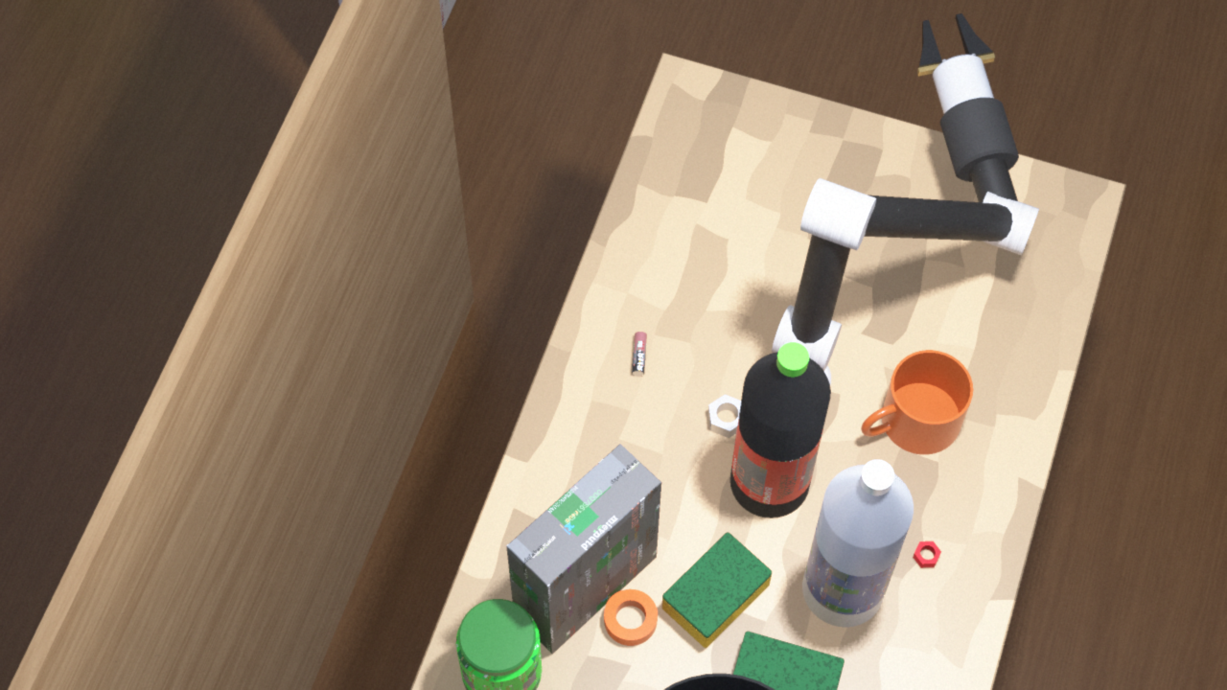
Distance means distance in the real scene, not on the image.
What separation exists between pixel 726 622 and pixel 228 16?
1.826 metres

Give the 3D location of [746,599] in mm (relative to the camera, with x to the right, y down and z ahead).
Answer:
(139, 267, 2187)

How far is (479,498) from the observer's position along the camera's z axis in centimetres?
319.7

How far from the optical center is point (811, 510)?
2274 mm

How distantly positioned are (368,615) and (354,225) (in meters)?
0.785

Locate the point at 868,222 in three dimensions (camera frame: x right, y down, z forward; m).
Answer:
(0.252, -0.121, 2.063)

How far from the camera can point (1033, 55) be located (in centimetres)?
357.0

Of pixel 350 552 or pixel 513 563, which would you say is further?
pixel 350 552

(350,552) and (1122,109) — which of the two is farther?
(1122,109)

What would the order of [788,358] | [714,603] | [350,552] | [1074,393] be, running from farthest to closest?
[1074,393], [350,552], [714,603], [788,358]

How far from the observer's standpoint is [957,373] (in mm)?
2281

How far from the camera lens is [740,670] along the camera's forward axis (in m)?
2.161

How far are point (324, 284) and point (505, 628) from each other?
603mm

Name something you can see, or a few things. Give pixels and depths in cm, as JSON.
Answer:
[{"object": "battery", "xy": [639, 354], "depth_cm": 234.2}]

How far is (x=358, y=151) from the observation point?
2.482 metres

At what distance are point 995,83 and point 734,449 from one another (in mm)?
1537

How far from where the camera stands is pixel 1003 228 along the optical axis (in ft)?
7.420

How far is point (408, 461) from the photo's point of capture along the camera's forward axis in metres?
3.224
